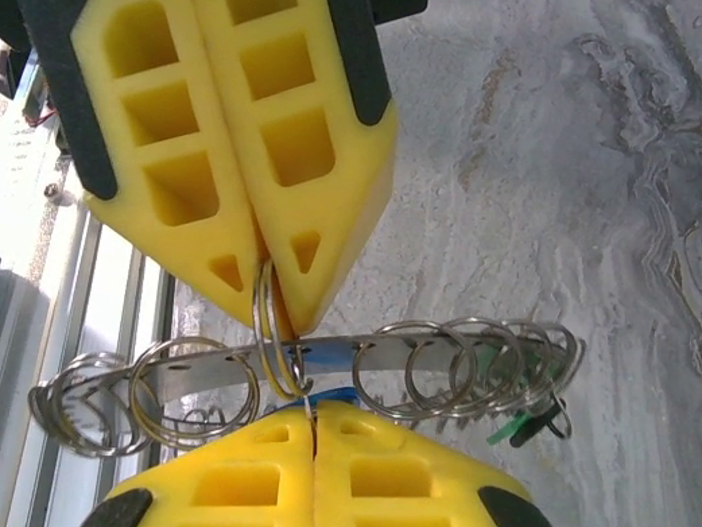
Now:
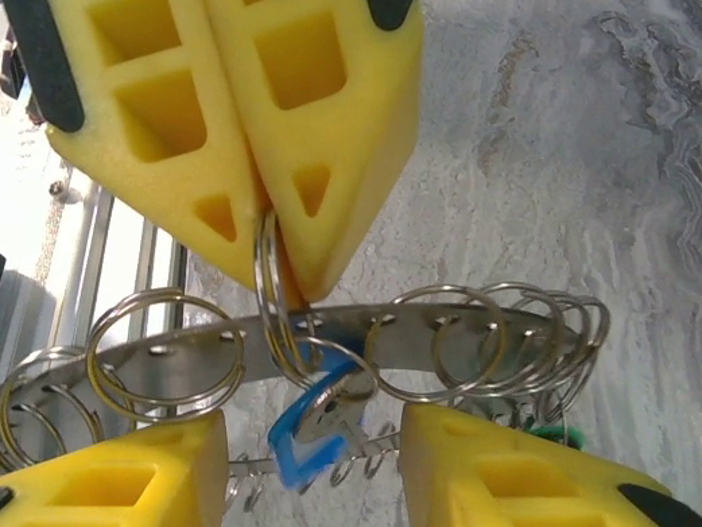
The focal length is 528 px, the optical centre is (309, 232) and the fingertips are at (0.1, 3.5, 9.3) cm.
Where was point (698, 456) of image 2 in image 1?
[649, 463]
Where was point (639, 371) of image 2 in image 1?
[600, 382]
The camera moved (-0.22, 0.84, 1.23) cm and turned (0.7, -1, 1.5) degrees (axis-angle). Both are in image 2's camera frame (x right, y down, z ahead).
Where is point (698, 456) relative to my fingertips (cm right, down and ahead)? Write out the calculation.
Match in image 1: (649, 463)
Lens distortion: small
With the camera's turn undone = (649, 463) rotated by (-0.7, 1, -1.5) degrees = (670, 464)
Parallax in x = 670 - 698 = -28 px
Pixels from centre = 670 - 309 = 361 px
Depth = (focal length * move right - pixels from centre * move ahead) / parallax = (528 * (-0.22) - 361 * 1.23) / (-28) = (-116.16 - 444.03) / (-28) = -560.19 / (-28) = 20.0 cm
Right of the camera ~ 15.0 cm
Down from the camera ~ 8.6 cm
Offset = (right, down, depth) - fingertips = (15.0, 8.6, 20.0) - (0.1, 3.5, 9.3) = (14.9, 5.1, 10.7) cm
Would the fingertips close on that exact spot? no
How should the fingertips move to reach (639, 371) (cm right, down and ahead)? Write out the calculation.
Match in image 1: (600, 382)
Lens distortion: small
With the camera's turn undone = (600, 382) rotated by (-0.7, 1, -1.5) degrees = (617, 383)
Parallax in x = 617 - 639 = -22 px
Pixels from centre = 617 - 309 = 308 px
Depth = (focal length * move right - pixels from centre * move ahead) / parallax = (528 * (-0.22) - 308 * 1.23) / (-22) = (-116.16 - 378.84) / (-22) = -495 / (-22) = 22.5 cm
Right of the camera ~ 14.3 cm
Down from the camera ~ 6.0 cm
Offset = (right, down, depth) - fingertips = (14.3, 6.0, 22.5) - (0.1, 3.5, 9.3) = (14.2, 2.5, 13.2) cm
Would the fingertips close on that exact spot? no
